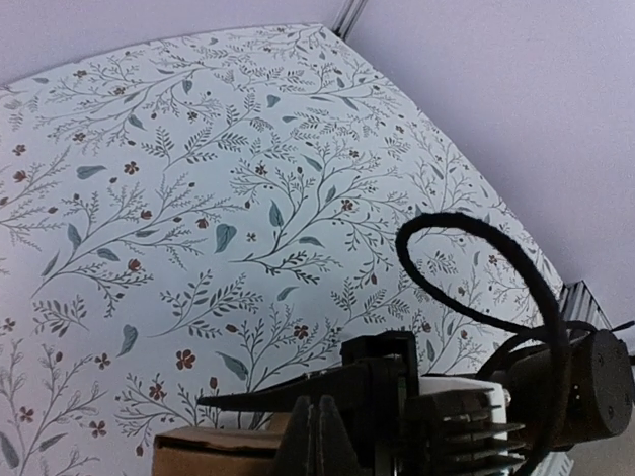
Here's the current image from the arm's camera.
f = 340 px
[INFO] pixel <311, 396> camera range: 5.6 inches
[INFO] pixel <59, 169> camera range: 11.1 inches
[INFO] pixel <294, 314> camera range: 12.1 inches
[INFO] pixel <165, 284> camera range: 10.9 inches
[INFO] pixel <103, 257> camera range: 10.4 inches
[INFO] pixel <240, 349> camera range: 10.8 inches
